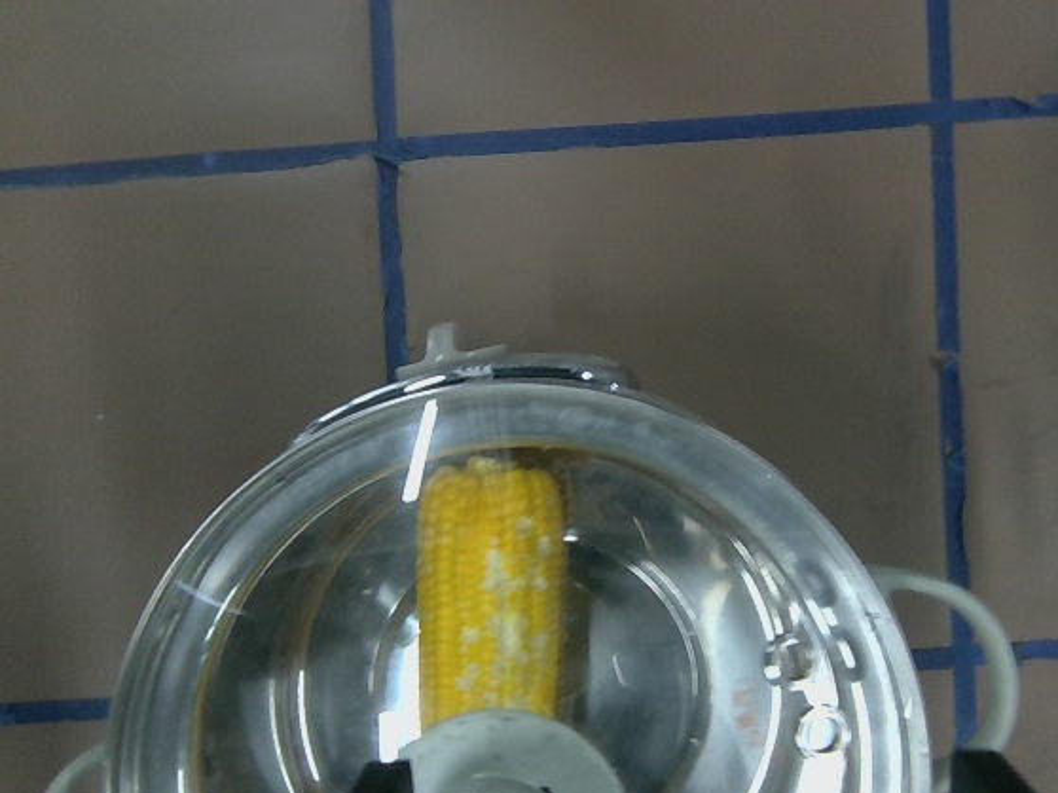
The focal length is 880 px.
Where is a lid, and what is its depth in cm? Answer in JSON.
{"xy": [554, 549], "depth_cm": 31.0}
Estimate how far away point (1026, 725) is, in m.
0.39
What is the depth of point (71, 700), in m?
0.40
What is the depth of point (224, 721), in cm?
28.7
